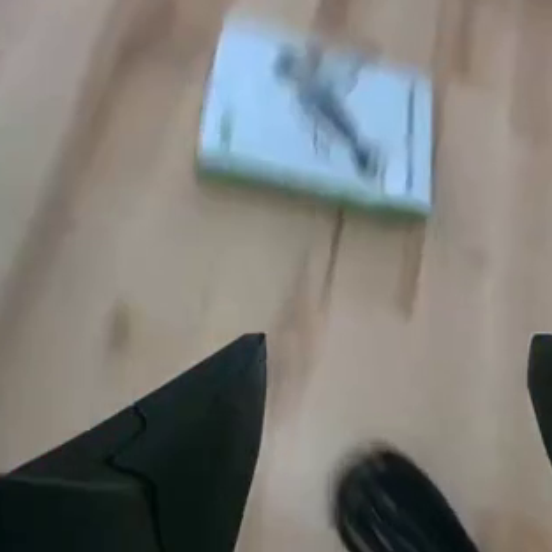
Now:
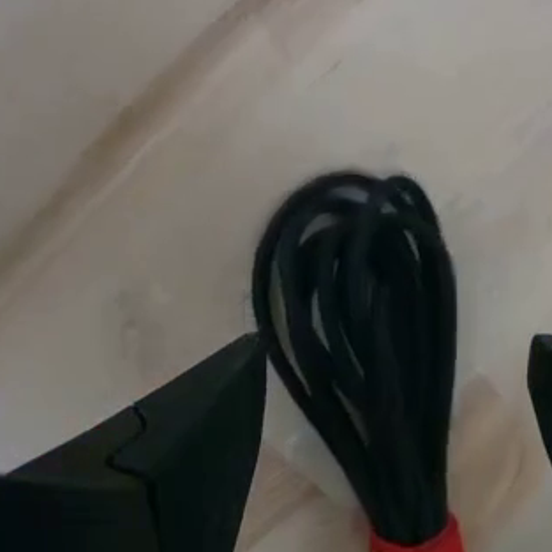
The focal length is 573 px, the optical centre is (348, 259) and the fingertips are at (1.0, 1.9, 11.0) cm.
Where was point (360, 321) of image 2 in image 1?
[400, 526]
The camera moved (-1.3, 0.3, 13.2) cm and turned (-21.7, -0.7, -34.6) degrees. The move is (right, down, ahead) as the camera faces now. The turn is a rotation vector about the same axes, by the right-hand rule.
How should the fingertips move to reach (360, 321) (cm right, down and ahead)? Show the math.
In image 1: (400, 526)
Lens distortion: too large to triangulate
Depth by eye ≈ 11.1 cm
Right of the camera = (x − centre x) × depth ÷ focal length = (360 − 348) × 11.1 ÷ 573 = 0.2 cm
Down from the camera = (y − centre y) × depth ÷ focal length = (321 − 259) × 11.1 ÷ 573 = 1.2 cm
Offset = (right, down, depth) − fingertips = (0.2, 1.2, 11.1) − (1.0, 1.9, 11.0) = (-0.8, -0.7, 0.1) cm
Between the fingers? yes
